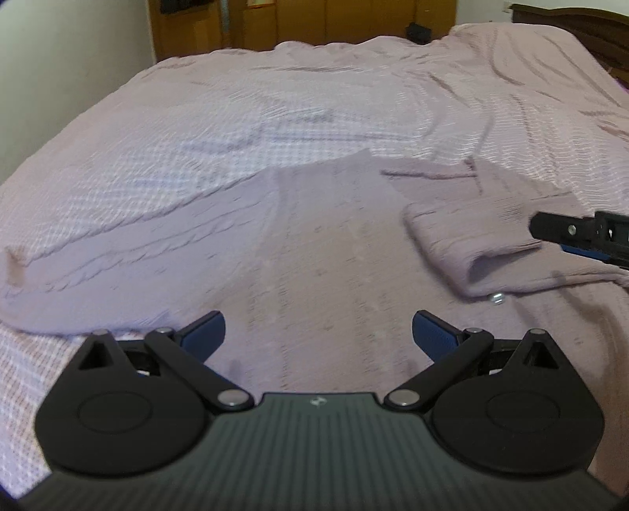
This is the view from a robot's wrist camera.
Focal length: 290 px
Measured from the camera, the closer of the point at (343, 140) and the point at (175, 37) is the point at (343, 140).
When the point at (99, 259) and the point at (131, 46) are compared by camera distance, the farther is the point at (131, 46).
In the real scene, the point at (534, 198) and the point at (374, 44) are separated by one hundred twenty centimetres, point to point.
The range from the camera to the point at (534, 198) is thirty centimetres.
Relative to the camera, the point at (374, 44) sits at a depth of one hundred eleven centimetres.
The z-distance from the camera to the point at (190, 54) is two hundred twenty-seven centimetres.
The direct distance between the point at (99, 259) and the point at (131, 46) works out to three hundred centimetres.
